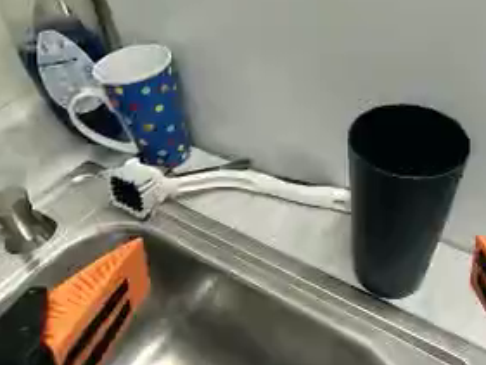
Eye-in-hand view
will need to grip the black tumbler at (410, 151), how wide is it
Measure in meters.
Maybe 0.076m.
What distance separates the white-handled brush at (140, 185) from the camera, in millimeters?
Somewhere near 457mm.
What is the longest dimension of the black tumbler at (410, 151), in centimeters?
I'd put the black tumbler at (410, 151) at 17.4cm.
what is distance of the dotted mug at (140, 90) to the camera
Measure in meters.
I'd say 0.455m.
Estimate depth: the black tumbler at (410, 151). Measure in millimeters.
I'd say 356mm.
